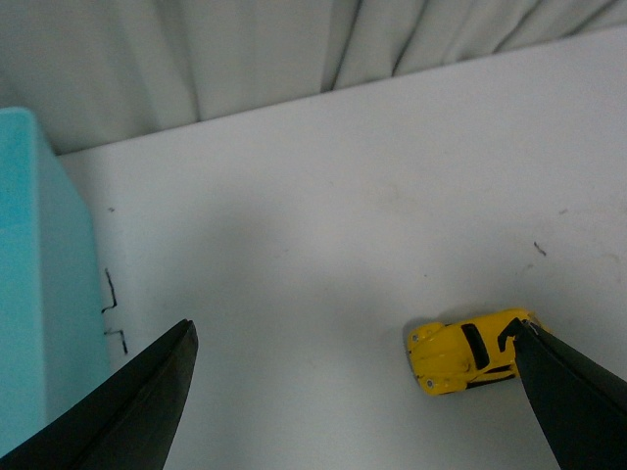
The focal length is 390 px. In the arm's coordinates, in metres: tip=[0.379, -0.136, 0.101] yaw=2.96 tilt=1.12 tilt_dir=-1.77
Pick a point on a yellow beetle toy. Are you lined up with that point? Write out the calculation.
Yellow beetle toy: pixel (462, 355)
Where the gripper would land if it went straight down: (308, 433)
Gap right in the image ≈ 0.099 m
Gap up in the image ≈ 0.043 m
Image right, in the arm's axes = (cos(yaw), sin(yaw)) = (cos(2.96), sin(2.96)) = (-0.984, 0.181)
Image up, in the arm's axes = (-sin(yaw), cos(yaw)) = (-0.181, -0.984)
Move = gap right · image right + gap up · image up = 0.099 · (-0.984, 0.181) + 0.043 · (-0.181, -0.984) = (-0.105, -0.024) m
Goal = tip + move = (0.379, -0.136) + (-0.105, -0.024) = (0.274, -0.160) m
Length of the move = √((-0.105)² + (-0.024)²) = 0.108 m
Lined up (within 0.02 m)? 0.108 ≥ 0.02, so no
